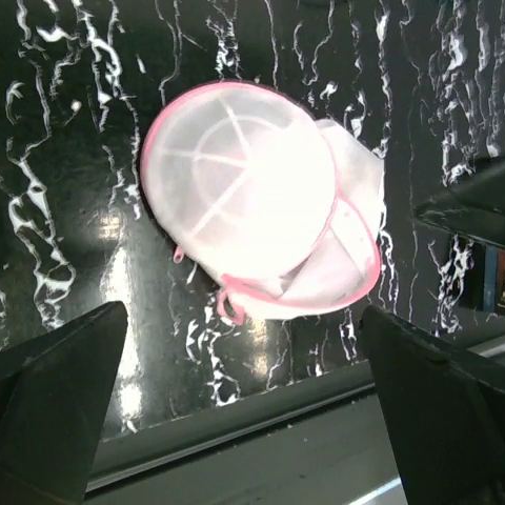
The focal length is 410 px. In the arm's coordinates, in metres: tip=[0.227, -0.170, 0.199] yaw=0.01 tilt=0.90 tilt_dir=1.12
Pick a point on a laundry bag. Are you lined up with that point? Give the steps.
Laundry bag: at (264, 192)
Going straight down, the gripper lands at: (124, 259)
Offset right in the picture ≈ 0.095 m
Offset up in the picture ≈ 0.053 m
Picture right, in the arm's axes = (cos(yaw), sin(yaw)) = (cos(0.01), sin(0.01)) = (1.000, 0.010)
Picture up, in the arm's axes = (-sin(yaw), cos(yaw)) = (-0.010, 1.000)
Move = offset right × picture right + offset up × picture up = 0.095 × (1.000, 0.010) + 0.053 × (-0.010, 1.000) = (0.094, 0.054) m
Goal = tip + move = (0.227, -0.170) + (0.094, 0.054) = (0.321, -0.116) m
Distance to move = √(0.094² + 0.054²) = 0.108 m
Lined up (within 0.02 m)? 0.108 ≥ 0.02, so no
